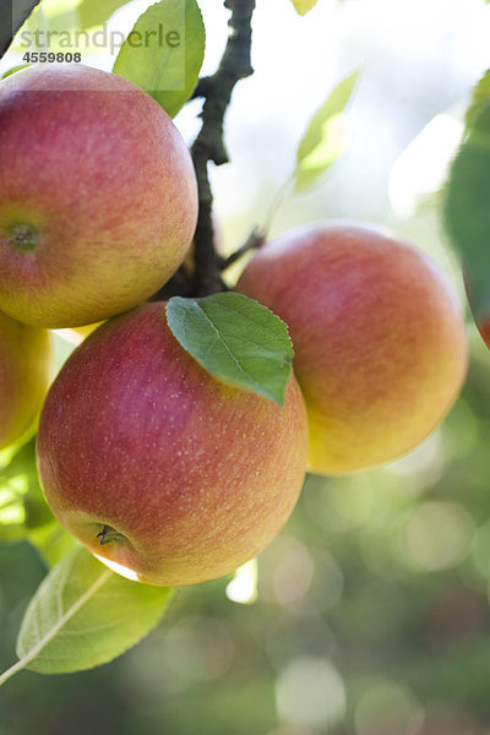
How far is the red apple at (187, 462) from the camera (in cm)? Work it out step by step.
Opposite edges: (164, 304), (164, 587)
Physical span ≈ 7.0 cm
Span in pixels = 587 - 304 = 283 px
Focal length ≈ 2130 px
Distance from the camera = focal length · physical span / span in pixels = 2130 · 7.0 / 283 = 52.7 cm
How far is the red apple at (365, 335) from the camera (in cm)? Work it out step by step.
Opposite edges: (314, 228), (405, 454)
Physical span ≈ 6.7 cm
Span in pixels = √((405 - 314)² + (454 - 228)²) = 244 px
Distance from the camera = focal length · physical span / span in pixels = 2130 · 6.7 / 244 = 58.5 cm
